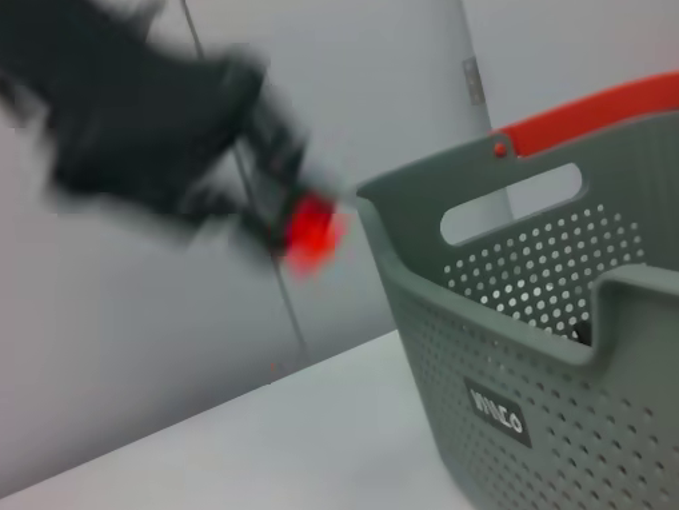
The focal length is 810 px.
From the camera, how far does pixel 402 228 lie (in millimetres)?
515

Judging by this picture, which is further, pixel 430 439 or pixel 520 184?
pixel 520 184

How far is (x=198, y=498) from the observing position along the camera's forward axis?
59.4 centimetres

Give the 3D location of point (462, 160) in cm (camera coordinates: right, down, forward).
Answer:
(8.0, -6.1, 52.8)

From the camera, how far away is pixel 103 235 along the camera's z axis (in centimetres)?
73.4

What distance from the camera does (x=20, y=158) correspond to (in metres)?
0.702

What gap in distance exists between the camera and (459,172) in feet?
1.735

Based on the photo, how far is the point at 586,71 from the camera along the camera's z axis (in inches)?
25.16

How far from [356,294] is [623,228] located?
0.314 m

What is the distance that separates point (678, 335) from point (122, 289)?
1.981ft

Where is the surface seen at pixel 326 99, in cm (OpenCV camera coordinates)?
(-1.2, -14.6, 76.5)

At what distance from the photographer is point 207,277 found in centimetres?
77.0

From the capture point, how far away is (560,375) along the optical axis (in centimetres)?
29.2

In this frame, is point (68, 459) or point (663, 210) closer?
point (663, 210)

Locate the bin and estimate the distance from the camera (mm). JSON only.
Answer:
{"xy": [595, 410], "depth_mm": 280}

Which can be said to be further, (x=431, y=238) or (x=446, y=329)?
(x=431, y=238)

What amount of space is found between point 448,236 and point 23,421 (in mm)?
445

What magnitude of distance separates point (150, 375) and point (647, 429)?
0.590 metres
